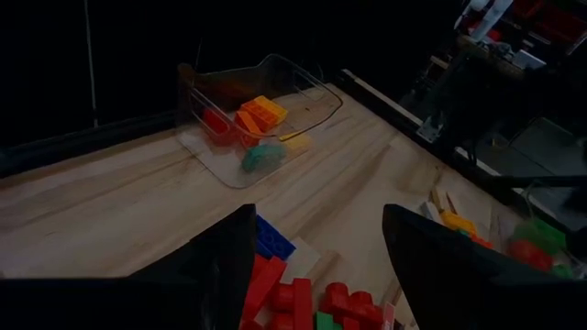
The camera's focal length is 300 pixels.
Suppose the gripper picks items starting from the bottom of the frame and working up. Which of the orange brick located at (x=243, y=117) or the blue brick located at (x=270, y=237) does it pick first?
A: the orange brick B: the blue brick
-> B
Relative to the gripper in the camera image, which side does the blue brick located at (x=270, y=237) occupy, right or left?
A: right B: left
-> B
